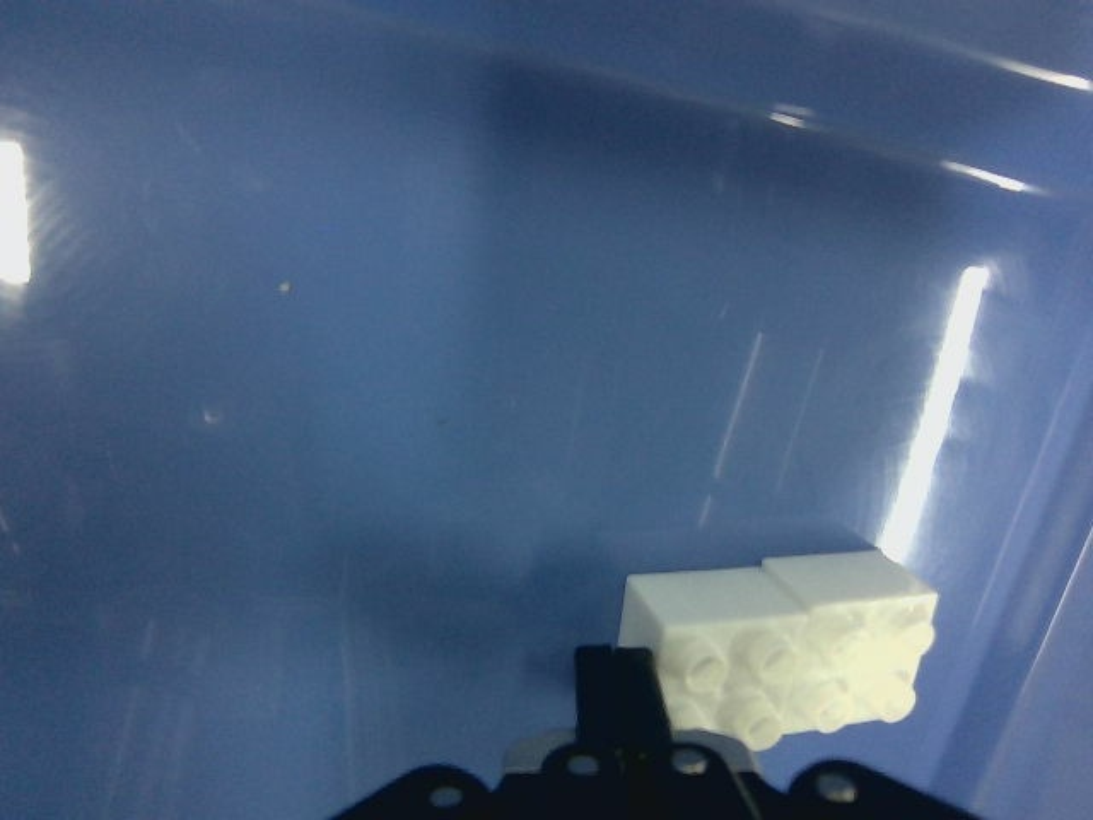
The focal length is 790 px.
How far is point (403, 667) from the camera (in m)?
0.160
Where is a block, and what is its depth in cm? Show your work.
Pixel: (779, 648)
Opposite edges: (770, 559), (791, 732)
Size in the image = √((791 − 770)² + (732 − 559)²) = 174 px
Physical size ≈ 3.5 cm
Distance from the camera = focal length × physical size / size in the image = 790 × 3.5 / 174 = 15.9 cm
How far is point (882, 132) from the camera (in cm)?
14.7
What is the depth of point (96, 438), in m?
0.129
